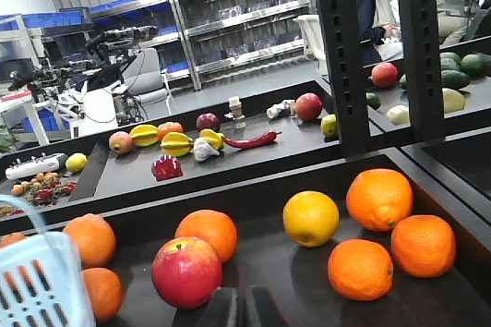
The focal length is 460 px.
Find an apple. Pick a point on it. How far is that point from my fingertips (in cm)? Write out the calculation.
Where the fingertips would meet: pixel (239, 321), depth: about 12.0 cm
Apple: pixel (186, 272), depth: about 59.3 cm
Forward = object depth - fingertip depth = 59.3 - 12.0 = 47.3 cm
Right of the fingertips: about -6.7 cm
Down from the fingertips: about 5.4 cm
Straight-line distance = sqrt(forward^2 + right^2 + down^2) = sqrt(47.3^2 + (-6.7)^2 + 5.4^2) = 48.1 cm
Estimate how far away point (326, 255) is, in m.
0.671
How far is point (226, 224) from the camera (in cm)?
70.1
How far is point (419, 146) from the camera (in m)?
0.791
